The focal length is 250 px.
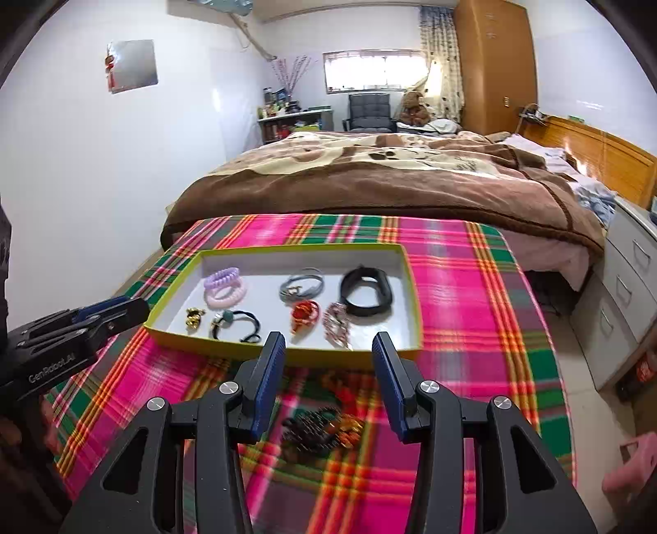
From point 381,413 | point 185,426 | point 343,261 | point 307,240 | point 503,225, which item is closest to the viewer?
point 185,426

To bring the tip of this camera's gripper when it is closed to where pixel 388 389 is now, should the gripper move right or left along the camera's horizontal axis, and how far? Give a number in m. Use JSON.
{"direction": "right", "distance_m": 0.022}

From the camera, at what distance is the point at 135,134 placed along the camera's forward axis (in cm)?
103.4

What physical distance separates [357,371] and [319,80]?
311.8cm

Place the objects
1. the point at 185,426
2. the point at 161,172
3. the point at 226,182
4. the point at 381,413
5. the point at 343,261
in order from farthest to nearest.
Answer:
the point at 161,172, the point at 226,182, the point at 343,261, the point at 381,413, the point at 185,426

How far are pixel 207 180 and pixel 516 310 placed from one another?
1024 millimetres

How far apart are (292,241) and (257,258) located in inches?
3.10

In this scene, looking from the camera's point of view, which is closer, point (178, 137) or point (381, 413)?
point (381, 413)

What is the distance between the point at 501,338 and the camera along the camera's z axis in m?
0.202

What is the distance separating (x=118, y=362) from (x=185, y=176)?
5.770 ft

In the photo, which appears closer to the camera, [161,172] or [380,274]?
[380,274]

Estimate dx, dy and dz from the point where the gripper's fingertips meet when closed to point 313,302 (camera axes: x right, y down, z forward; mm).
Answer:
(-14, -8, 134)

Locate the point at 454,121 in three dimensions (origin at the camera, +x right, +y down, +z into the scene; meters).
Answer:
(1.383, -1.662, 2.097)

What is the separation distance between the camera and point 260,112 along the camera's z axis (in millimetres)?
2289

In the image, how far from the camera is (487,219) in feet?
1.965

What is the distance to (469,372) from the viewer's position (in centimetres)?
18.4

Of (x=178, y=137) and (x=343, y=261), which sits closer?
(x=343, y=261)

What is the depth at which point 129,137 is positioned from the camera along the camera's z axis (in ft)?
3.273

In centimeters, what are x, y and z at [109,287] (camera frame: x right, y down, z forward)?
(-125.5, 6.8, 105.5)

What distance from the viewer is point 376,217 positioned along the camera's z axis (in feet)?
1.384

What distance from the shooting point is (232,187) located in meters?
0.817

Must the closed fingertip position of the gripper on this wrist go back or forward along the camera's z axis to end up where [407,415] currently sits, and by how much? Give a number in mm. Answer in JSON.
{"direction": "back", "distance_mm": 60}

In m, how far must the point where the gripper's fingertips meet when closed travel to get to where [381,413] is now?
0.091

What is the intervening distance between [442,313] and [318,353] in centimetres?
13.8

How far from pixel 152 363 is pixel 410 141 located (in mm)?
1459

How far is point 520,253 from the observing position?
607mm

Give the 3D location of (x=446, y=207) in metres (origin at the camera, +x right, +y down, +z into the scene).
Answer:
(0.336, -0.190, 0.631)
